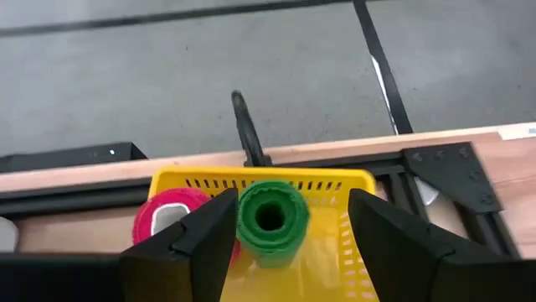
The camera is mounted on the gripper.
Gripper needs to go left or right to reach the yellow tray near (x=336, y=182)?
right
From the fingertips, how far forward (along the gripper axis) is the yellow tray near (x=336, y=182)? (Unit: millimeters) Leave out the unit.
81
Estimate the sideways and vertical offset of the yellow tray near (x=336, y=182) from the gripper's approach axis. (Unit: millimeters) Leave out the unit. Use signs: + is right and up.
[39, -34]
